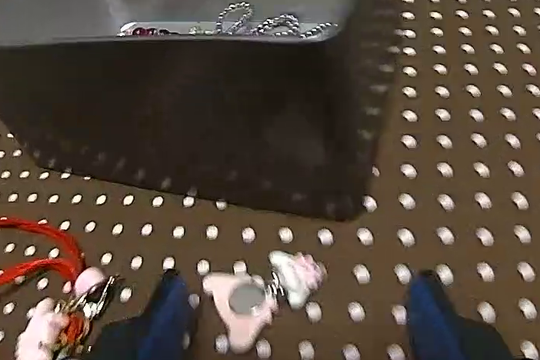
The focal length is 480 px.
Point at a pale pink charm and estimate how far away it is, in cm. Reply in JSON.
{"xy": [245, 304], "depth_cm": 12.3}
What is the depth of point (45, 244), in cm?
15.5
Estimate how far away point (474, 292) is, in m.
0.120
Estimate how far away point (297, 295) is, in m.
0.124
